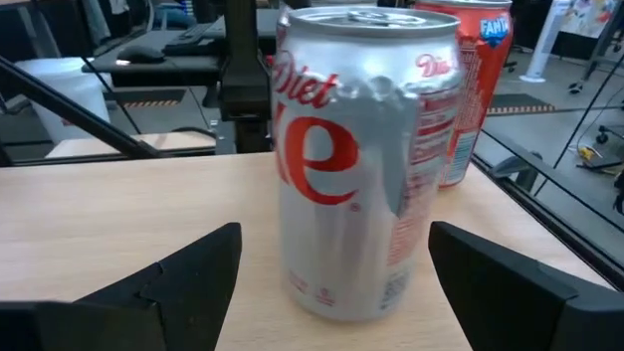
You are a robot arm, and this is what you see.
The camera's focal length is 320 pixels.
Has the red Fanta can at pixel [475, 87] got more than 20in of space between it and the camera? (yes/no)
No
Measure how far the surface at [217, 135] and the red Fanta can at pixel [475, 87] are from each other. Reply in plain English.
Close to 18.4in.
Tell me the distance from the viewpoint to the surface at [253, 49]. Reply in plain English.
About 17.0in.
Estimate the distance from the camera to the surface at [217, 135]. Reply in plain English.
About 22.6in.
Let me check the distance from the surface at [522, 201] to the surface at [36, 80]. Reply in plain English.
About 26.4in, straight-line.
